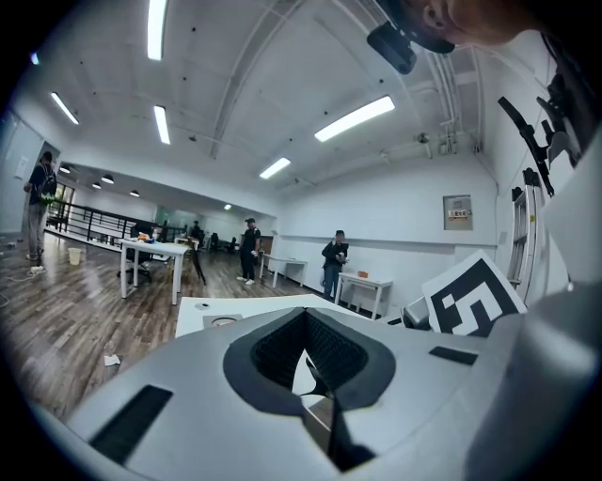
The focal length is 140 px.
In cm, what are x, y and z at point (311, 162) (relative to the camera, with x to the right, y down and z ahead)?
(21.9, -192.6, 334.0)

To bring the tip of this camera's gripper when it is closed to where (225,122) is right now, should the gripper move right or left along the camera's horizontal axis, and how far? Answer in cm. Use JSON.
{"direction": "left", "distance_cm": 162.6}

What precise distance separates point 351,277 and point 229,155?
438.3 centimetres

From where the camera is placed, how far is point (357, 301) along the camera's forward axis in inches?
104.60

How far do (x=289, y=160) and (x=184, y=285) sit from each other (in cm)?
313.9

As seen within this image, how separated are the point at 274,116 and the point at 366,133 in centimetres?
174.5

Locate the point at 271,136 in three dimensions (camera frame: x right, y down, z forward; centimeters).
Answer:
(-70.4, -225.9, 273.1)

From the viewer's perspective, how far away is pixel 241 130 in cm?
257.0

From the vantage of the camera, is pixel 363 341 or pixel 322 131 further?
pixel 322 131

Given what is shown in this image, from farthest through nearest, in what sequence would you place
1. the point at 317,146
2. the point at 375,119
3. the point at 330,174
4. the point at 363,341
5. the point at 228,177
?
the point at 228,177 > the point at 330,174 > the point at 317,146 > the point at 375,119 > the point at 363,341

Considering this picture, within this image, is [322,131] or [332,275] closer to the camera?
[322,131]

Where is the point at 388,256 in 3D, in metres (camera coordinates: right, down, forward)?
(1.554, 0.342, 2.346)

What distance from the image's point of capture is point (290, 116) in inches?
84.26

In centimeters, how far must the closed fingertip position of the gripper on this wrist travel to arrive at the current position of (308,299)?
82.5

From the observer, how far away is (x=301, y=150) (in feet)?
9.913

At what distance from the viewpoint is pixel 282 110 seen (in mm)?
2035

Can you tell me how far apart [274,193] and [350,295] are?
160.12 inches

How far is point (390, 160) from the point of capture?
2.387 m

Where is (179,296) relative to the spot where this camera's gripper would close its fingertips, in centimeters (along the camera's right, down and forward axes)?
(-187.7, 82.9, 154.7)

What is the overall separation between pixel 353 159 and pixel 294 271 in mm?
3387

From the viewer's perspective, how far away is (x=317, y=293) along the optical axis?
11.090ft

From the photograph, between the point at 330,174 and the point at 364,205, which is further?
the point at 330,174

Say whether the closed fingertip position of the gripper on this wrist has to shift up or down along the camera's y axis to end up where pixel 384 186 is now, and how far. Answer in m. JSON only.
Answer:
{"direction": "up", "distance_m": 1.072}

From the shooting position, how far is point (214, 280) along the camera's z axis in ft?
9.243

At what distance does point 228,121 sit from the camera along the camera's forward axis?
223.9 cm

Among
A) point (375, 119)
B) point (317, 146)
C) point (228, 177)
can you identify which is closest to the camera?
point (375, 119)

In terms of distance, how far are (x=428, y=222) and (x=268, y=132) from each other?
3.513 meters
